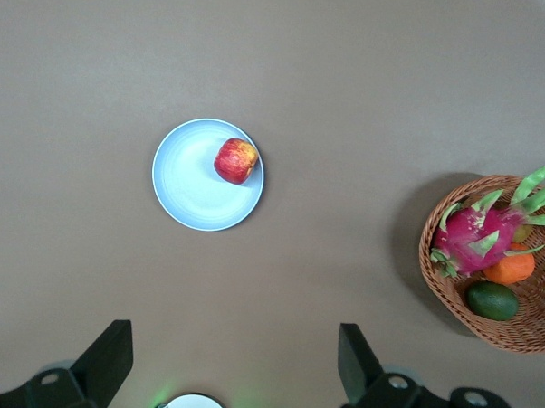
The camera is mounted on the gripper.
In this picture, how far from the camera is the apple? Roughly 56 cm from the viewpoint.
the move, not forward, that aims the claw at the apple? Adjust 3 cm to the left and 11 cm up.
